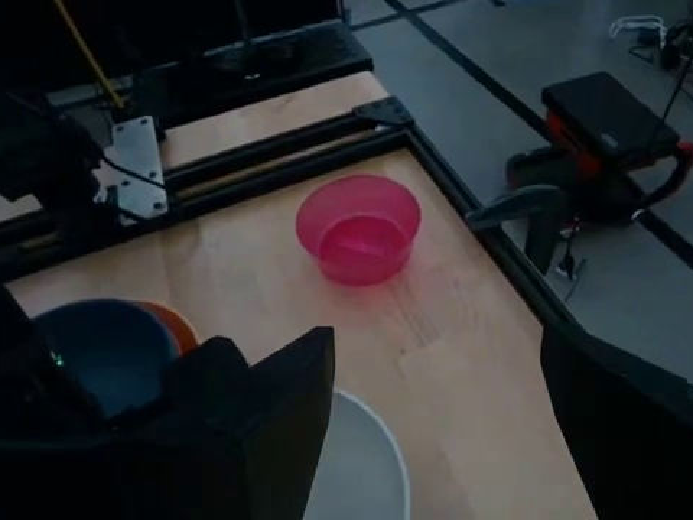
The depth of the spot at pixel 578,280 exceeds that of the spot at pixel 22,114 by 94.3cm.
The spot at pixel 158,319 sits 33.9cm from the camera.
The camera depth at the spot at pixel 233,419 is 6.4cm.
The picture puts the spot at pixel 625,145 at a depth of 117.1cm.
The picture puts the spot at pixel 638,68 at a depth of 194.7cm.
